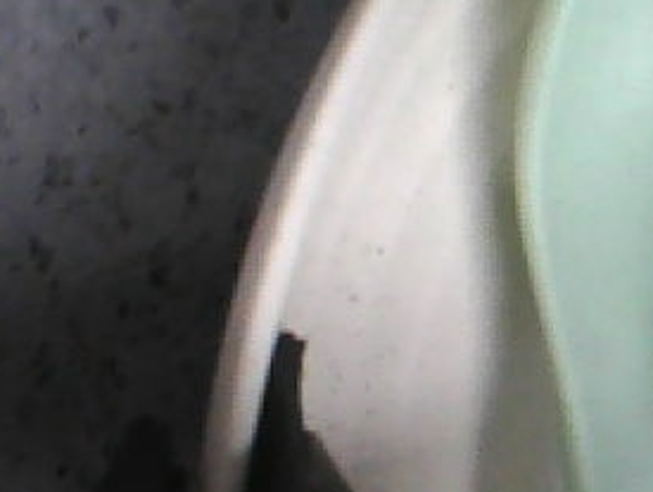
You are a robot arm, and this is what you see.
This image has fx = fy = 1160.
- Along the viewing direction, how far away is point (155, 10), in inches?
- 6.1 inches
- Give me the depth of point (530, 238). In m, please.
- 0.161 meters
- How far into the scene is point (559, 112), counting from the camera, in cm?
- 16.0 centimeters
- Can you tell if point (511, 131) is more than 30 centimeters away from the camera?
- no
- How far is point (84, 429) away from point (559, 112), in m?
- 0.076 meters
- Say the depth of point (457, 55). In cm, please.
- 15.3 centimeters
